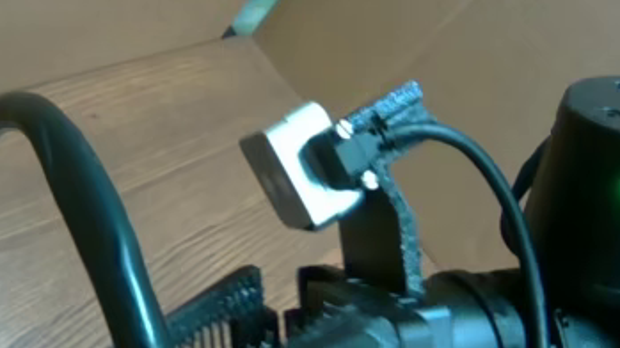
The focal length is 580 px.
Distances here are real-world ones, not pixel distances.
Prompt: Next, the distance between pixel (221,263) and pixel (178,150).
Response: about 169 millimetres

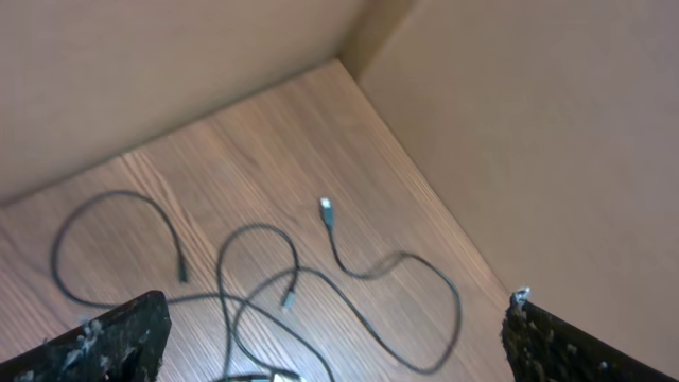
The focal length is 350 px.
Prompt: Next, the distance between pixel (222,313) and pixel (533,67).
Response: about 502 millimetres

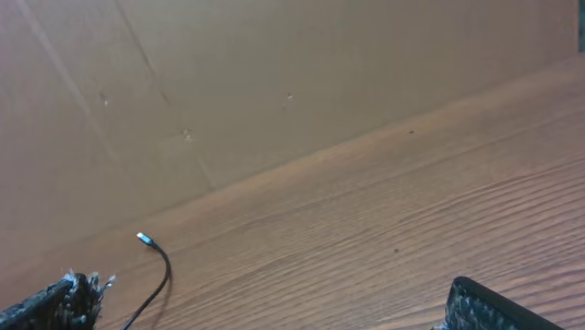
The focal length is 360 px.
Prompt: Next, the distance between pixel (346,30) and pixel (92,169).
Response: about 508 millimetres

